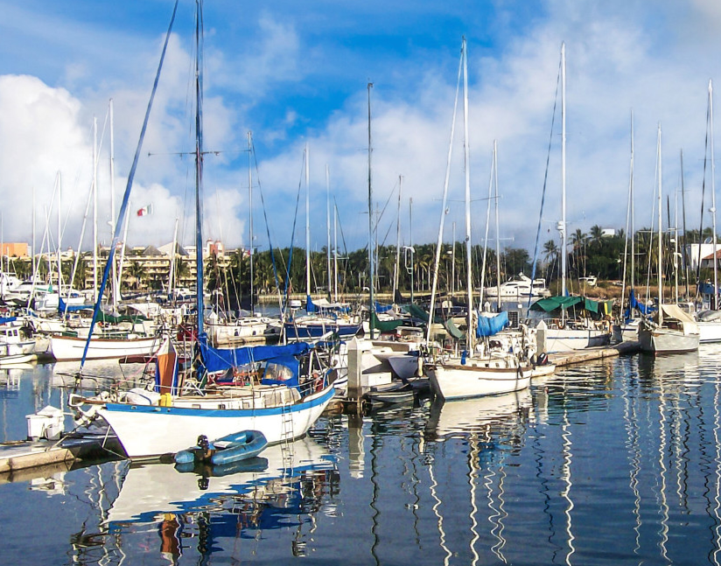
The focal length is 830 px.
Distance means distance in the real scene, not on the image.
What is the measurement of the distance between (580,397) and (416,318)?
2406 centimetres

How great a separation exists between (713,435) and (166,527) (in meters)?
19.2

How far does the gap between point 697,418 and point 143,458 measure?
20889 mm

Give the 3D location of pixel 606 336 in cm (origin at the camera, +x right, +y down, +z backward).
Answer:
(1846, 402, -6200)

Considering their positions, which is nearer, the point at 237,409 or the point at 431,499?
the point at 431,499

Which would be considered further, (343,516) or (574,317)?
(574,317)

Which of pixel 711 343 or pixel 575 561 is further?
pixel 711 343

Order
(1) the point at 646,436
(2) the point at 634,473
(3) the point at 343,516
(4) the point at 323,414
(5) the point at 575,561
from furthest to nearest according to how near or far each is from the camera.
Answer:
(4) the point at 323,414
(1) the point at 646,436
(2) the point at 634,473
(3) the point at 343,516
(5) the point at 575,561

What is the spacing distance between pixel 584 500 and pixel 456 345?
23.1 metres

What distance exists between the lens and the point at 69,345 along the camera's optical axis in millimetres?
57632

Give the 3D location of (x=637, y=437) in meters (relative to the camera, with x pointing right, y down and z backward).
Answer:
(9.53, 5.34, -28.43)

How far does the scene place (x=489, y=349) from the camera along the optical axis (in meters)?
41.4

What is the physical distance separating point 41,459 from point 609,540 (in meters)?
15.8

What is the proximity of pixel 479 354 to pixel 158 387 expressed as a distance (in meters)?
16.8

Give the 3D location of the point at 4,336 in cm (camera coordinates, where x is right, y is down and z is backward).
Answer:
(-2505, 377, -5830)

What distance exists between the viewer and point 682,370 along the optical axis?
4967 cm

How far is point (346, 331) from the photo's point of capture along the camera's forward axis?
58.7 metres

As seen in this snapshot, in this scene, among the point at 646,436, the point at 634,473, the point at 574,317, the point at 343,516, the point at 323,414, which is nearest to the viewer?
the point at 343,516

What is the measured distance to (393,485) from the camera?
875 inches

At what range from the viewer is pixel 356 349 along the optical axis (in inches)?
1297

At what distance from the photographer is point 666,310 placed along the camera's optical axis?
208 feet

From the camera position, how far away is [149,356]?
96.3 ft

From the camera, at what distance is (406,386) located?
4185cm
